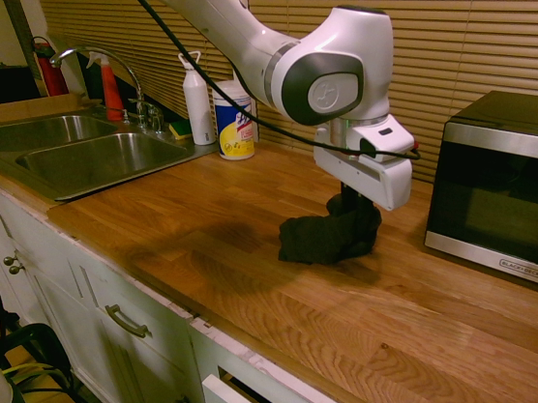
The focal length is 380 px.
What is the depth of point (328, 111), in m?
0.463
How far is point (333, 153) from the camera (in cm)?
62.3
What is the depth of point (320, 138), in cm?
63.4
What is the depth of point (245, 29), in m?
0.490
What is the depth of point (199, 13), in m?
0.446
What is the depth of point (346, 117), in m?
0.527
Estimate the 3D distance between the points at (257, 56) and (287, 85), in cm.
9.0
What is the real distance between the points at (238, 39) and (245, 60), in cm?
2.7
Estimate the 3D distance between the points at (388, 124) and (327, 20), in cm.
15.5
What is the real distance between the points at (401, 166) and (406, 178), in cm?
2.0
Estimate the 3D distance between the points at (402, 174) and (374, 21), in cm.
19.0
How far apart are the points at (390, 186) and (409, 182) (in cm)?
3.4
